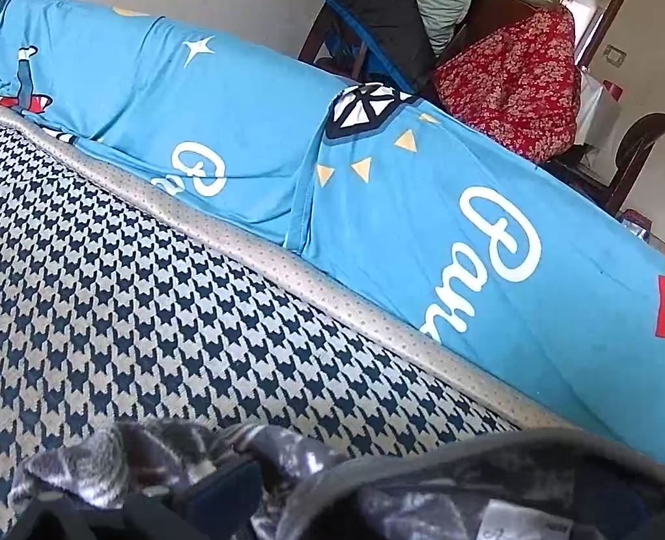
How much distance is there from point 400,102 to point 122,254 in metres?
0.275

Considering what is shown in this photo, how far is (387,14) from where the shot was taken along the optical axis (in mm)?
1273

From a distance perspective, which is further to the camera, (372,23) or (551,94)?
(372,23)

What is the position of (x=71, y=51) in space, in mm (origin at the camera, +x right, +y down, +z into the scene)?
(-355, -301, 533)

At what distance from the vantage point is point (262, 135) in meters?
0.446

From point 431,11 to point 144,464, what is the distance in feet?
4.633

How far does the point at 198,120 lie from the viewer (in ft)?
1.549

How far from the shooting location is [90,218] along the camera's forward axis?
427 mm

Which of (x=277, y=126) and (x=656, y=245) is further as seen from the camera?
(x=656, y=245)

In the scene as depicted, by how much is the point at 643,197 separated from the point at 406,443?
3808mm

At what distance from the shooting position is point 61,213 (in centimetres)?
42.1

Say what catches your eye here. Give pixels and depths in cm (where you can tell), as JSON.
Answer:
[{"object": "blue printed cover", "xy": [407, 212], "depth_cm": 40.6}, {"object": "grey fleece garment", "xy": [459, 473]}, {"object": "houndstooth seat", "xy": [81, 303], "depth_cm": 33.6}]

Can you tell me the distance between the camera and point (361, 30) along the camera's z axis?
1.324 metres

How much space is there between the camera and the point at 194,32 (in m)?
0.486

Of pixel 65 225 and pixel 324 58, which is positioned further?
pixel 324 58

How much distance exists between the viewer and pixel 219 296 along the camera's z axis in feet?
1.268

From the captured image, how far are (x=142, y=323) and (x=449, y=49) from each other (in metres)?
1.291

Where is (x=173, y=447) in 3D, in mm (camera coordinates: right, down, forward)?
(-65, 67, 177)
